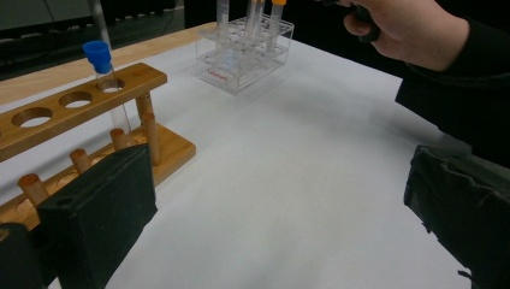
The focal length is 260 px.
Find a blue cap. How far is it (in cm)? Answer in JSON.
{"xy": [96, 49], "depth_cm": 18.9}
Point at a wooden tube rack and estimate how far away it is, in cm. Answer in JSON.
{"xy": [141, 78], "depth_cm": 23.1}
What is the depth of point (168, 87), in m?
0.385
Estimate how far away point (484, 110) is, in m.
0.290
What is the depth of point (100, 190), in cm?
6.1
